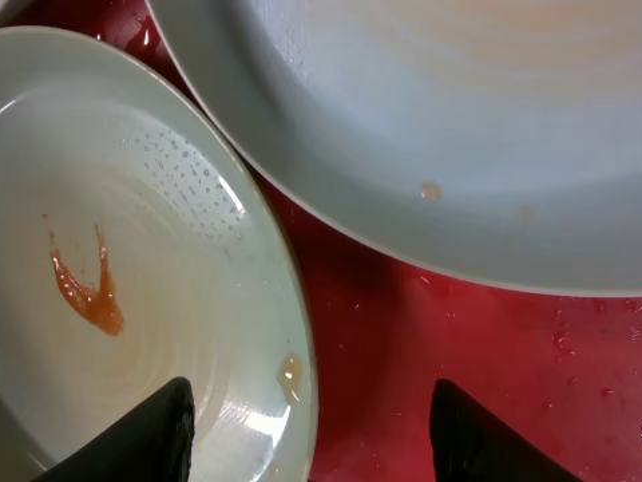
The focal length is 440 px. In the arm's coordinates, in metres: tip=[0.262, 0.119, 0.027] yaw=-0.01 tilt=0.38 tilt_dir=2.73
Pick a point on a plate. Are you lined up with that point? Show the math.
Plate: at (72, 189)
Where the gripper would land: (353, 327)
Error right in the picture ≈ -0.095 m
Error up in the picture ≈ 0.036 m
Picture right, in the arm's axes = (cos(yaw), sin(yaw)) = (cos(-0.01), sin(-0.01)) = (1.000, -0.010)
Picture up, in the arm's axes = (-sin(yaw), cos(yaw)) = (0.010, 1.000)
Move = error right × picture right + error up × picture up = -0.095 × (1.000, -0.010) + 0.036 × (0.010, 1.000) = (-0.095, 0.037) m
Goal = tip + move = (0.262, 0.119) + (-0.095, 0.037) = (0.167, 0.156) m
Length of the move = √((-0.095)² + 0.037²) = 0.102 m
Lined up (within 0.02 m)? 0.102 ≥ 0.02, so no
